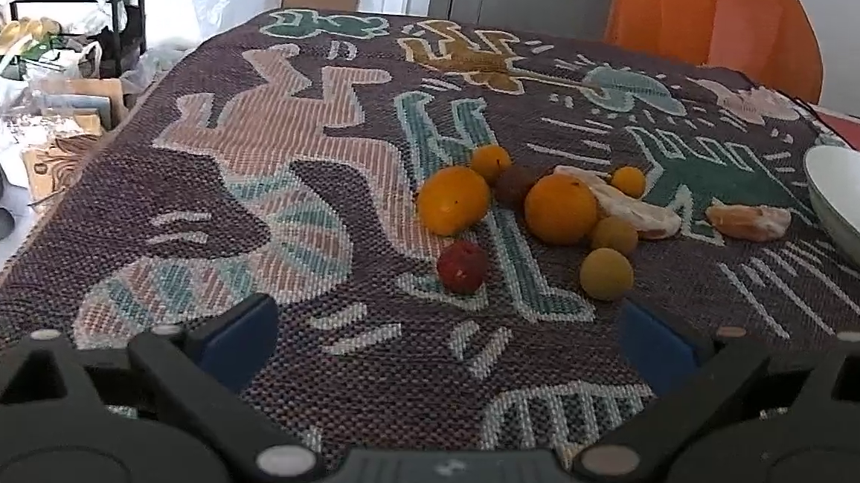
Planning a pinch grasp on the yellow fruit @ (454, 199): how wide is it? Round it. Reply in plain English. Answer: 4 cm or so.
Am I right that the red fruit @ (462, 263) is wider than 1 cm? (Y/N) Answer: Y.
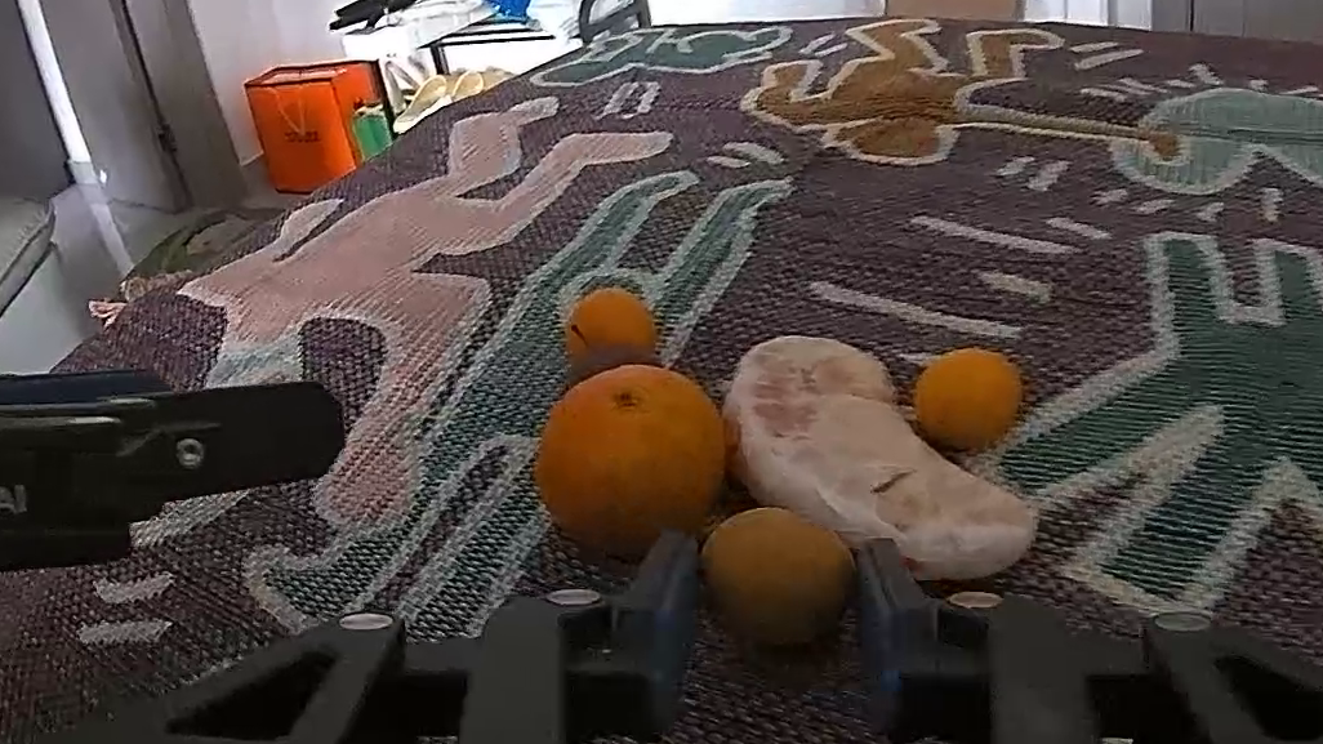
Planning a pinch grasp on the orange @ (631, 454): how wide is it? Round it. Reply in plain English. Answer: 4 cm or so.
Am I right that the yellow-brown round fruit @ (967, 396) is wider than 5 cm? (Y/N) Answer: N.
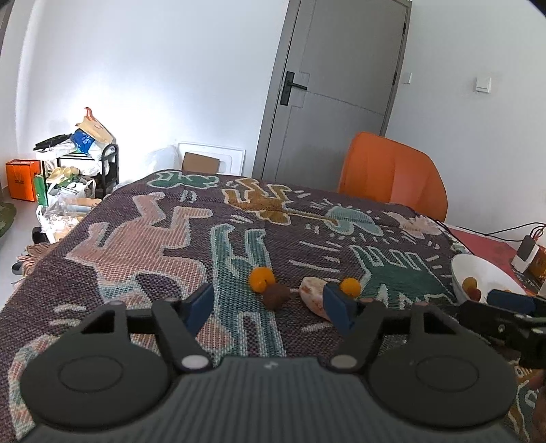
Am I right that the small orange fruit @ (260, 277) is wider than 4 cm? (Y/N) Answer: N.
